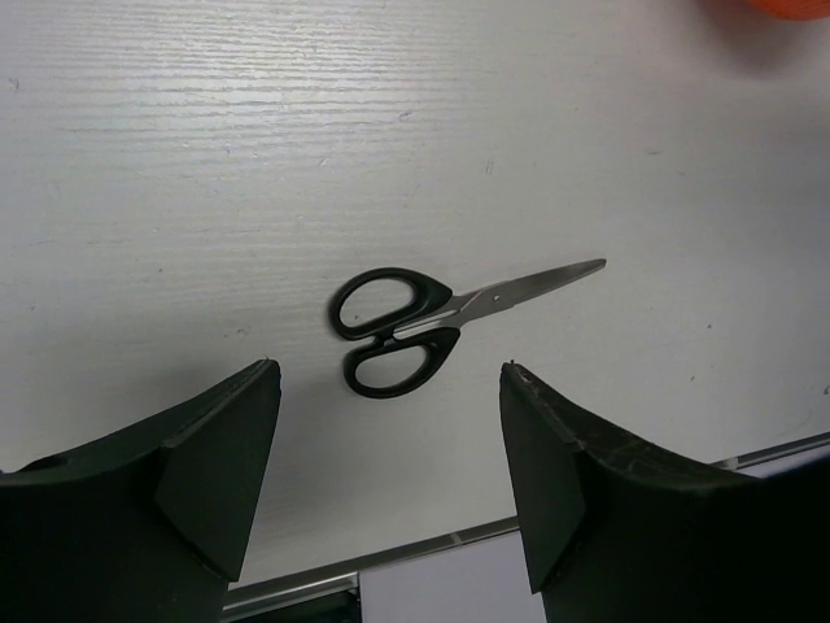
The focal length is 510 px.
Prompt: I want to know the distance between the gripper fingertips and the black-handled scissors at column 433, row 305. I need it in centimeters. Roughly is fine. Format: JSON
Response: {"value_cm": 11}

